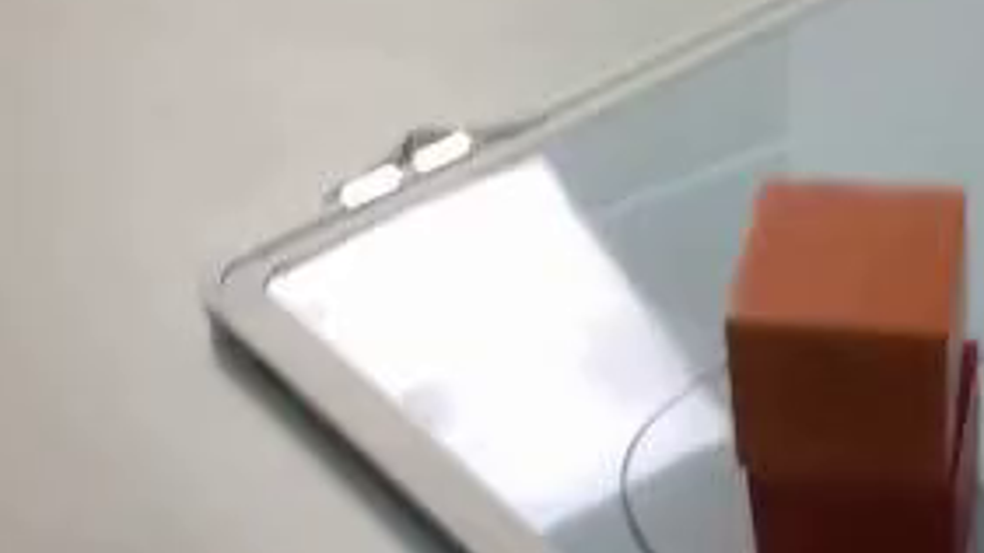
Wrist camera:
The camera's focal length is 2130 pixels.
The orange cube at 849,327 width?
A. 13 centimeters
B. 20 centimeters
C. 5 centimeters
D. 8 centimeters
C
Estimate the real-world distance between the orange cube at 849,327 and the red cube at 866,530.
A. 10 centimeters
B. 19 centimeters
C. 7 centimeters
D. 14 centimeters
C
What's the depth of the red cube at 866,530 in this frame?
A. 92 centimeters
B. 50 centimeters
B
